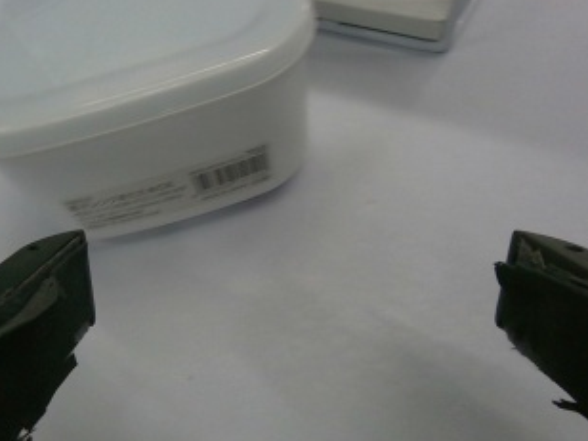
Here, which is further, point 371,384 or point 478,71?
point 478,71

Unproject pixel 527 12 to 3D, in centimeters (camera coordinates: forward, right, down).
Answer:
(21.0, 11.2, -10.1)

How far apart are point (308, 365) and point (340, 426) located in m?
0.019

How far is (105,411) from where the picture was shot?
0.397ft

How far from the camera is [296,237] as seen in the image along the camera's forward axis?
0.150 m

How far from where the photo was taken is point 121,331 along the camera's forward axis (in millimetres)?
135

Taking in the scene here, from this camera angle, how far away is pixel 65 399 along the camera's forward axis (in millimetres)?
123

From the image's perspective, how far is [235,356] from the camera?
128 millimetres

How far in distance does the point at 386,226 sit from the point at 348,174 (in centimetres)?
2.7

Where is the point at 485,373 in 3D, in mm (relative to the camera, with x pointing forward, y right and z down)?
(122, 54, 43)

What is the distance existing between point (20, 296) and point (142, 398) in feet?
0.239

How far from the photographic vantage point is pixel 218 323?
5.30 inches

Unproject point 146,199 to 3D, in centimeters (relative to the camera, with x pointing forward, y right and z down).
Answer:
(13.3, -4.9, -0.7)

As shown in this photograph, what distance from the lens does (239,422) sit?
0.118 m

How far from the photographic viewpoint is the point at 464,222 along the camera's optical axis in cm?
14.9

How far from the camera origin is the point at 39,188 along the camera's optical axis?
120 millimetres

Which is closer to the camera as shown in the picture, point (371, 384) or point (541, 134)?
point (371, 384)

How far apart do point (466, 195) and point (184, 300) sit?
4.21 inches

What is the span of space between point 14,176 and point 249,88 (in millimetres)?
74

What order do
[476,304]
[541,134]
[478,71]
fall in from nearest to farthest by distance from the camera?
[476,304] < [541,134] < [478,71]

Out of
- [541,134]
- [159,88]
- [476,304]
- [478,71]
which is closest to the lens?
[159,88]

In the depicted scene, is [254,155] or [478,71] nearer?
[254,155]

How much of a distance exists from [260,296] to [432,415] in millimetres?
60
